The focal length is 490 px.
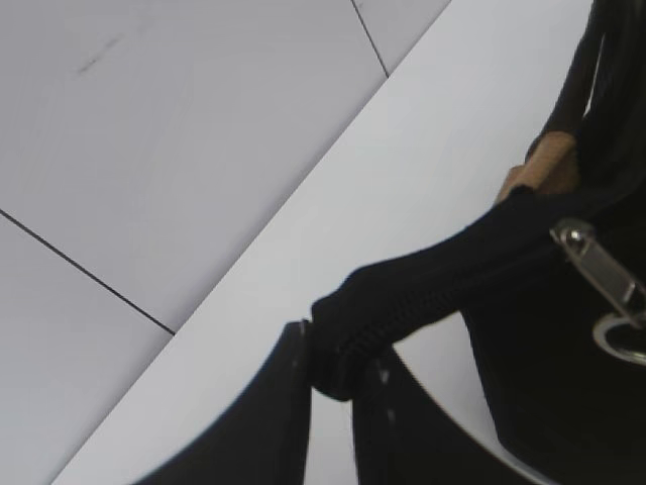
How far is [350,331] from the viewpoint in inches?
3.75

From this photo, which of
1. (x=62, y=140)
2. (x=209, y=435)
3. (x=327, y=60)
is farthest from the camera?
(x=327, y=60)

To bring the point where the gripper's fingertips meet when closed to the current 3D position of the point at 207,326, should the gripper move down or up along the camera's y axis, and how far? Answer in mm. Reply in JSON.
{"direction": "down", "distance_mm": 56}

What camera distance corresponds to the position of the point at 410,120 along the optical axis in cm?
48.1

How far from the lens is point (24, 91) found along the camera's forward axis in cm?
33.0

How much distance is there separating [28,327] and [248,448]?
39.0 centimetres

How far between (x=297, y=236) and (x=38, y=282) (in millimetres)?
211

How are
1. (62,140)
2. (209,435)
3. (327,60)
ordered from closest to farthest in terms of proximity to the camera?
1. (209,435)
2. (62,140)
3. (327,60)

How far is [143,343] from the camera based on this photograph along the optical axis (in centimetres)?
46.5

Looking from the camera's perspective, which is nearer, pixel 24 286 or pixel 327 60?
pixel 24 286

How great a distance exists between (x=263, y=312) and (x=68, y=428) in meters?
0.199

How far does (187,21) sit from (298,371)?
1.214 ft

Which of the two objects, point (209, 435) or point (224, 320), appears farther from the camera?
point (224, 320)

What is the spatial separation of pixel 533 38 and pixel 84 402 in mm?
520

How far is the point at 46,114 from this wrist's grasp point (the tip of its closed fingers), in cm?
31.6

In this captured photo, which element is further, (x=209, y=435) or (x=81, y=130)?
(x=81, y=130)

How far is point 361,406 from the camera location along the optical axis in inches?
3.80

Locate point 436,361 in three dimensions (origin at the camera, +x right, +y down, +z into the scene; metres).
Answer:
(0.074, 0.089, 0.331)

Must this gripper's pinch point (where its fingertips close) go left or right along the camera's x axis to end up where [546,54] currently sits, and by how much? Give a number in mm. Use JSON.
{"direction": "right", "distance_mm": 192}

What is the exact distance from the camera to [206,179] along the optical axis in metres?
0.466

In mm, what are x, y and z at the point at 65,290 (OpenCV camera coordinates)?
(-209, 50, 400)

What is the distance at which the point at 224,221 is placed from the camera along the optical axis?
0.493 meters

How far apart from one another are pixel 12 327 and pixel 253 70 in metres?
0.293

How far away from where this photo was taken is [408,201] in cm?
42.3

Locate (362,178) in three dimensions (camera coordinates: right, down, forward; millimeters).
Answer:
(35, -47, 467)

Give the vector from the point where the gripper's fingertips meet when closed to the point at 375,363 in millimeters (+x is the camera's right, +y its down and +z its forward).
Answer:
(8, -6, -24)

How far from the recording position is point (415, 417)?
0.079 meters
